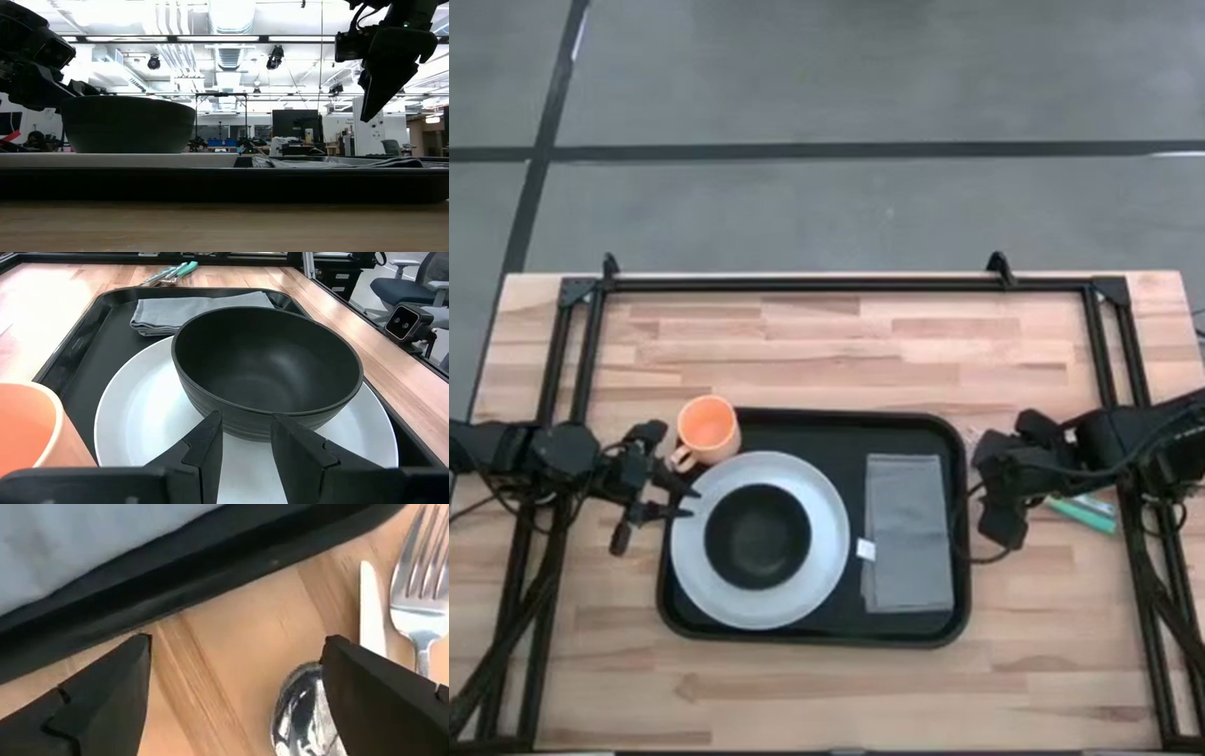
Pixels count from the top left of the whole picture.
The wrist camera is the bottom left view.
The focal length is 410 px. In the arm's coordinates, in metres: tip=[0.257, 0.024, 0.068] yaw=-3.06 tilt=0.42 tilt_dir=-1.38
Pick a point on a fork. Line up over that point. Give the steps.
Fork: pixel (430, 578)
Spot straight below the gripper: (238, 639)
Error right in the image: about 0.092 m
Error up in the image: about 0.029 m
Image right, in the arm's axes = (cos(yaw), sin(yaw)) = (cos(-3.06), sin(-3.06)) = (-0.997, -0.082)
Image up, in the arm's axes = (-sin(yaw), cos(yaw)) = (0.082, -0.997)
Move = error right * image right + error up * image up = 0.092 * (-0.997, -0.082) + 0.029 * (0.082, -0.997) = (-0.089, -0.036) m
Target = tip + move = (0.257, 0.024) + (-0.089, -0.036) = (0.168, -0.012) m
Length of the move = sqrt((-0.089)^2 + (-0.036)^2) = 0.096 m
Lined up before moving (within 0.02 m)? 0.096 >= 0.02, so no
